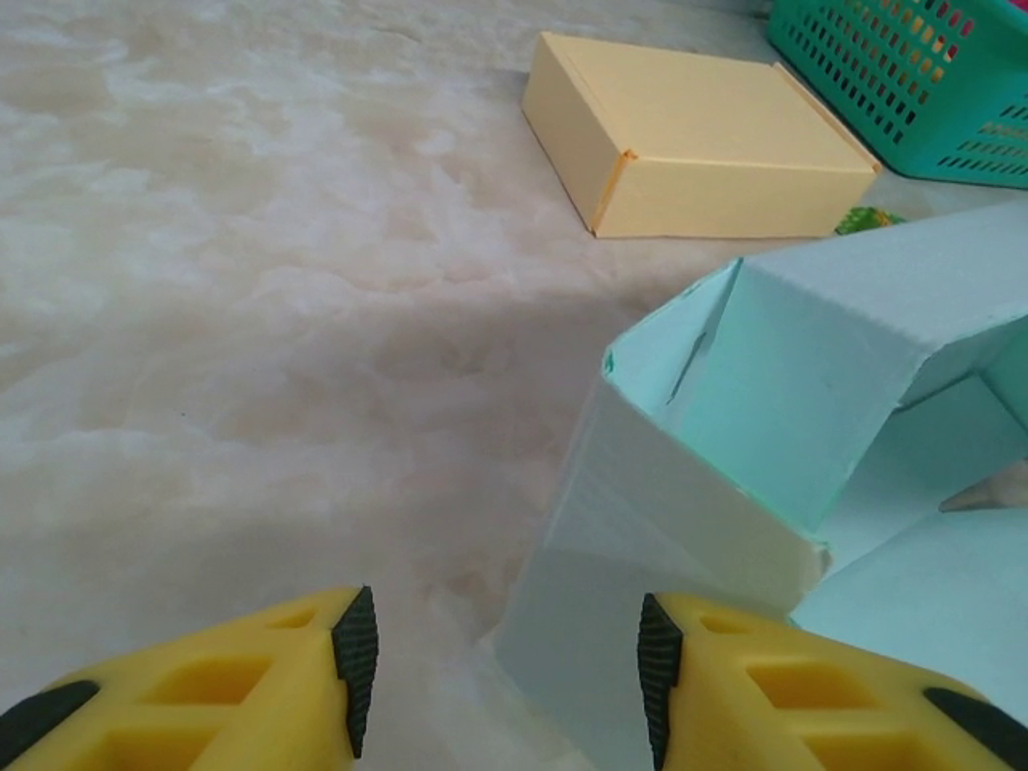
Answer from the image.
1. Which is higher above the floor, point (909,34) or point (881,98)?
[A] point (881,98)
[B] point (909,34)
B
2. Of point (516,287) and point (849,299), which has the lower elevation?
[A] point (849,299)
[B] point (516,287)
B
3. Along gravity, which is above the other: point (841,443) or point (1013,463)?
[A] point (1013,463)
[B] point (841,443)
B
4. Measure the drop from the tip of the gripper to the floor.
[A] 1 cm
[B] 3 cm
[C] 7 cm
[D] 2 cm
C
